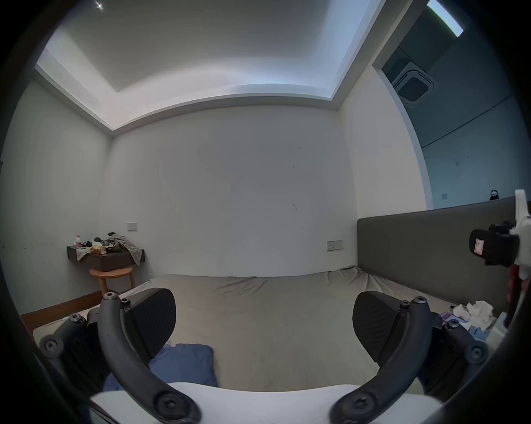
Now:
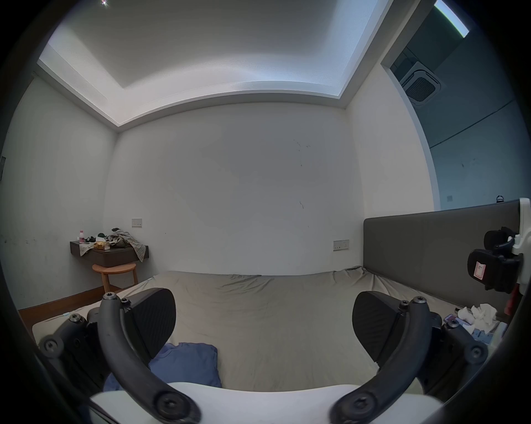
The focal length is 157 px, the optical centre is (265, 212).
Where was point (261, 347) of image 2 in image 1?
[256, 347]
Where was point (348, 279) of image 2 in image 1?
[343, 279]
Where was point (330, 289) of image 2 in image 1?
[324, 289]
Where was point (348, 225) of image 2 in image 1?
[341, 226]
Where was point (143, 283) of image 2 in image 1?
[140, 286]
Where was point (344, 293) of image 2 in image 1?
[338, 292]
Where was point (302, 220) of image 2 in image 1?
[296, 221]
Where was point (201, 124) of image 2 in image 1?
[195, 128]
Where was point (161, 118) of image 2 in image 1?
[156, 122]
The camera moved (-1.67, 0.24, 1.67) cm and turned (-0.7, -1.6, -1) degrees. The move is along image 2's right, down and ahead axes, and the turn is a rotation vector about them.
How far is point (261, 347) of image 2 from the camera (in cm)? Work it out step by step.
Match in image 1: (256, 347)
Lens distortion: too large to triangulate
Estimated depth ≈ 45.5 cm
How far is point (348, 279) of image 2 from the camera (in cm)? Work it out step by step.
Match in image 1: (343, 279)
Lens distortion: too large to triangulate
Estimated depth ≈ 110.2 cm
